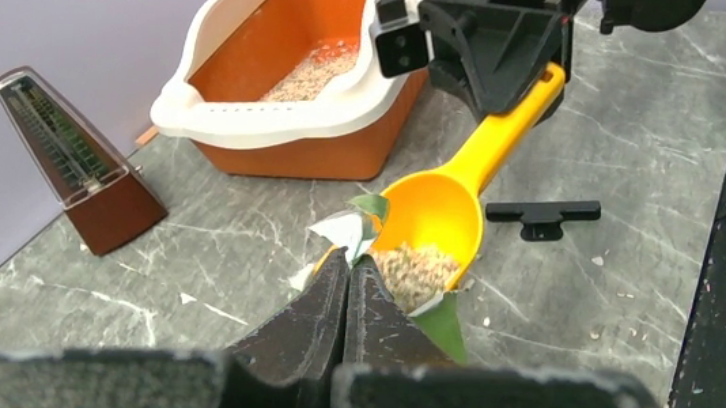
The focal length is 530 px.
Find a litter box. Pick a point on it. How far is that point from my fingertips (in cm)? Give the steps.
Where the fingertips would meet: at (355, 265), depth ≈ 14.9 cm
Litter box: at (301, 0), depth ≈ 80.0 cm
Ahead = object depth - fingertip depth = 80.0 - 14.9 = 65.1 cm
Right of the fingertips ≈ -10.7 cm
Down from the fingertips ≈ -32.1 cm
Distance = √(ahead² + right² + down²) = √(65.1² + (-10.7)² + (-32.1)²) = 73.4 cm
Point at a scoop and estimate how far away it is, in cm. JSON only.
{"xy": [434, 204], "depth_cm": 28.5}
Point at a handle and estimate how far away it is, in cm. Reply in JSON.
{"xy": [476, 163], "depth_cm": 28.4}
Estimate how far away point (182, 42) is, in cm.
81.9
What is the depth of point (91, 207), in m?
0.577
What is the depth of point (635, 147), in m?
0.517
